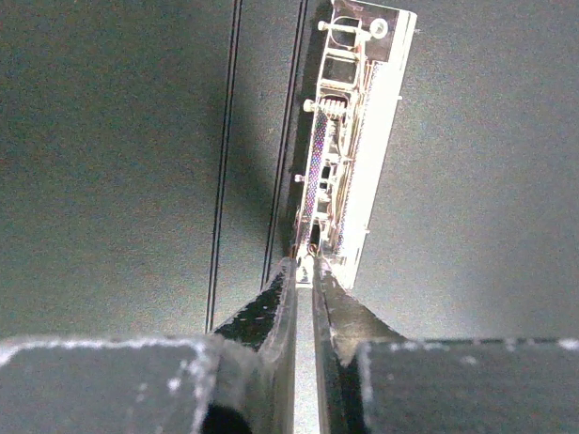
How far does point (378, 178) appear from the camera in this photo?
0.474 feet

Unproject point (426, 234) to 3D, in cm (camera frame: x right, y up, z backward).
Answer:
(5.4, -0.7, -15.6)

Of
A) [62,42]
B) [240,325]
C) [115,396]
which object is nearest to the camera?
[115,396]

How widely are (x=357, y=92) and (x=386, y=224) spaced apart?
0.05 meters

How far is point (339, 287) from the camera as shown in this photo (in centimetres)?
11.2

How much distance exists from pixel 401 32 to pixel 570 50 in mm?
61

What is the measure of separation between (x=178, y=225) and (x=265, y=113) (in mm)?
51

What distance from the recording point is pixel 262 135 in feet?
0.46

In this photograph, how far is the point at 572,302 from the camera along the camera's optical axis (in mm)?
181

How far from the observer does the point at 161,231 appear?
0.15m

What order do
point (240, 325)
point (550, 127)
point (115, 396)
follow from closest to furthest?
point (115, 396) → point (240, 325) → point (550, 127)

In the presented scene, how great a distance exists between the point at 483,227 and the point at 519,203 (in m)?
0.02

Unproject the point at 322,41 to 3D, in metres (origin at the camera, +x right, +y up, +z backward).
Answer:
(0.011, 0.056, -0.130)

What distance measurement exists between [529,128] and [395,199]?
0.182 ft

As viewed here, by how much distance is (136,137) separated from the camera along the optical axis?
0.14 m

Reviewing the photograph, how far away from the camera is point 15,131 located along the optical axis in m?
0.13

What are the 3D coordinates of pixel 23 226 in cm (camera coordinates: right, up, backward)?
(-9.2, -0.3, -14.3)

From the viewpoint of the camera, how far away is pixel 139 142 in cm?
13.6

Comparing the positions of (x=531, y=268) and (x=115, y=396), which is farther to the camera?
(x=531, y=268)

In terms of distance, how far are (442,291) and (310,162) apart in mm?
81

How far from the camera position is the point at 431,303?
0.17 meters

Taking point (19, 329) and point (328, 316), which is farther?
point (19, 329)
